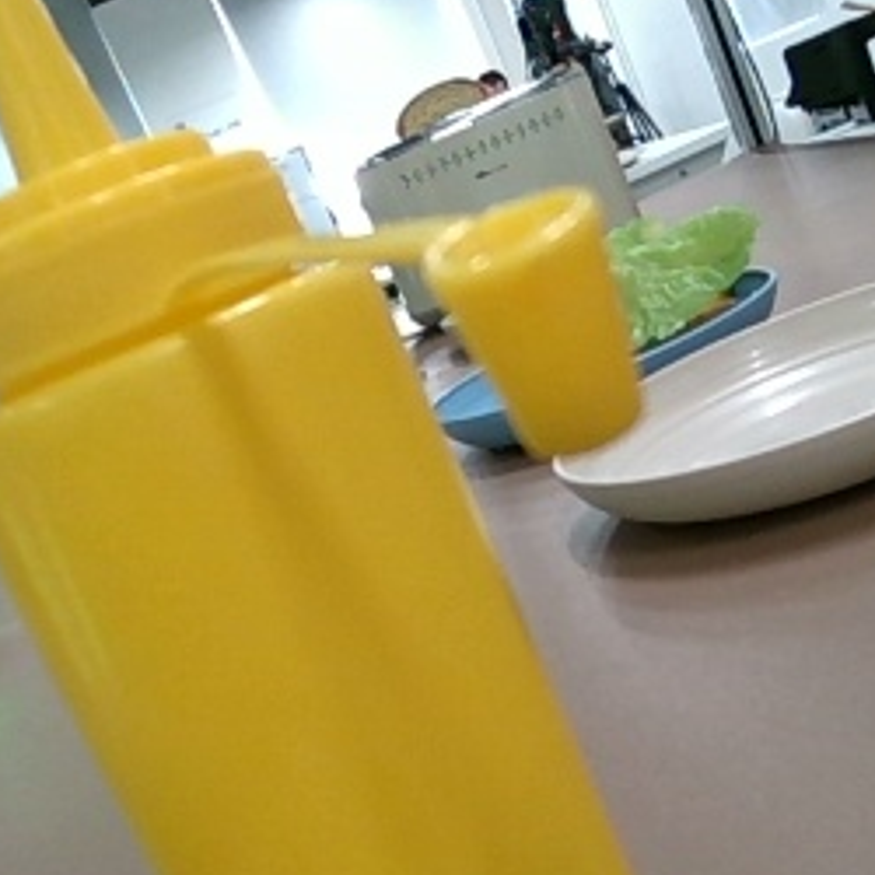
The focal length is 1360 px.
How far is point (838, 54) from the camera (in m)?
1.68
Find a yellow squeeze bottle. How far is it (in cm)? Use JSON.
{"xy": [211, 488], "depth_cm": 11.7}
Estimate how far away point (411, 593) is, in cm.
12.1
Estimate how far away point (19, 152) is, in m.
0.13
